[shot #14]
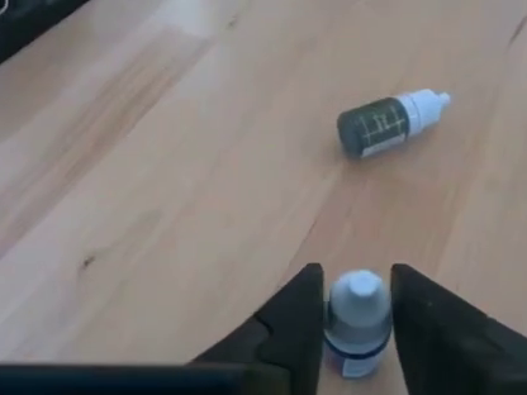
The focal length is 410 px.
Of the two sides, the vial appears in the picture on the right.
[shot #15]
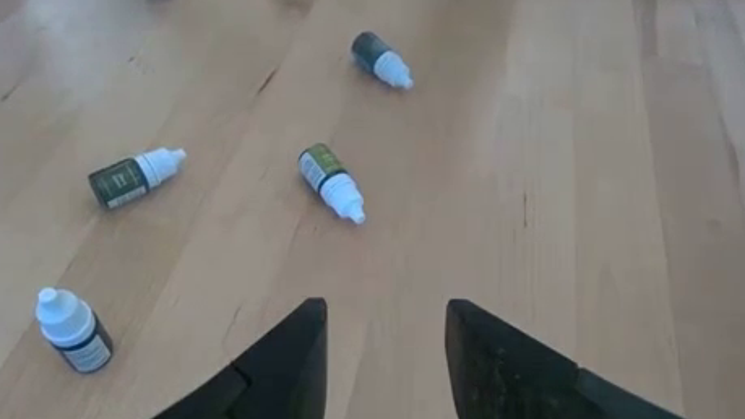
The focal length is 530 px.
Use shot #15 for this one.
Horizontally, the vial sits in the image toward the left.
